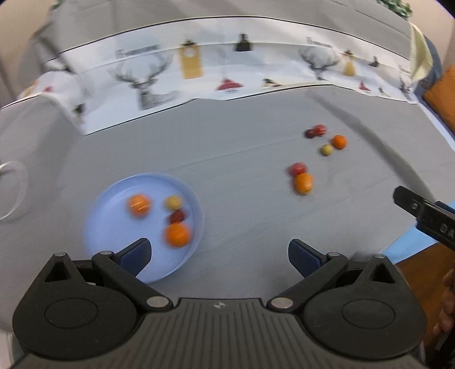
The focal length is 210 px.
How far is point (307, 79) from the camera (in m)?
0.617
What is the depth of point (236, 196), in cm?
36.7
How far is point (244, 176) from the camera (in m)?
0.393
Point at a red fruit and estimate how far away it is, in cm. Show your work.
Position in the image: (297, 168)
Edge pixels: (288, 172), (306, 165)
Size in the image = √((306 - 288)² + (172 - 165)²) = 19 px
Real size ≈ 3.7 cm
Depth = focal length × real size / size in the image = 210 × 3.7 / 19 = 40.9 cm
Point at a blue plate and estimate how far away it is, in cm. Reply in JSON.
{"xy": [111, 228], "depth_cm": 31.3}
